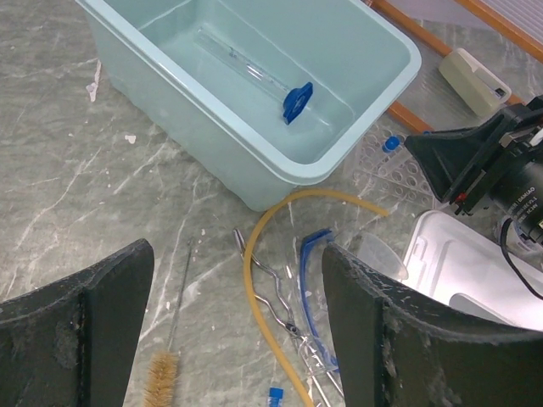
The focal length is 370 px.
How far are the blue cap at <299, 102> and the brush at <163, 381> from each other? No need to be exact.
33 cm
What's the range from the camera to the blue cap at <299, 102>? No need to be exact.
44 cm
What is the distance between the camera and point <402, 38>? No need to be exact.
36 cm
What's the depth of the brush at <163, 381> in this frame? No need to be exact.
31 cm
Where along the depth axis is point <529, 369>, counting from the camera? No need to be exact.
5 cm
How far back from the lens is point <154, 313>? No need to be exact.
34 cm
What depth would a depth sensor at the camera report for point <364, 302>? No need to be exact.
10 cm
